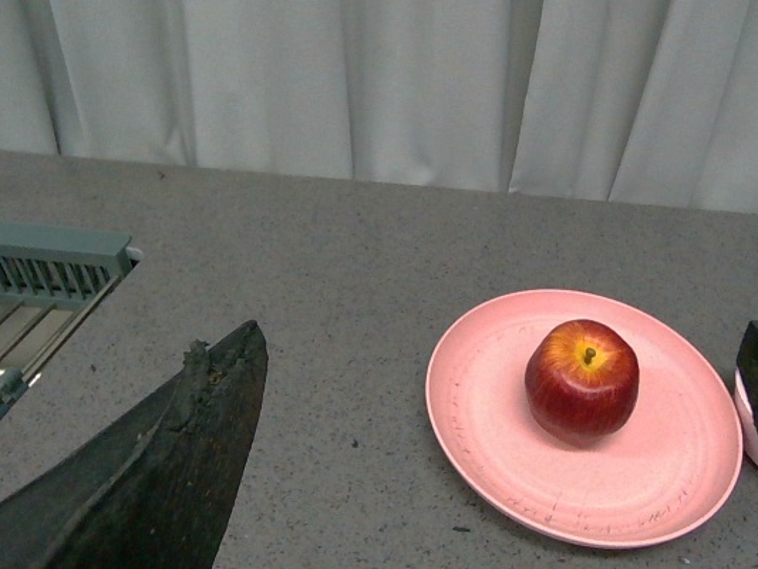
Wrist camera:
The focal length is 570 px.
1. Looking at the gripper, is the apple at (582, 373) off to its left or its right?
Right
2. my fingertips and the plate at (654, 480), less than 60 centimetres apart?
Yes
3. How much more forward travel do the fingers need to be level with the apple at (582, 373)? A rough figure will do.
~20 centimetres
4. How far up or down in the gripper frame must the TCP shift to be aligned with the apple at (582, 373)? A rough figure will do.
Down 20 centimetres
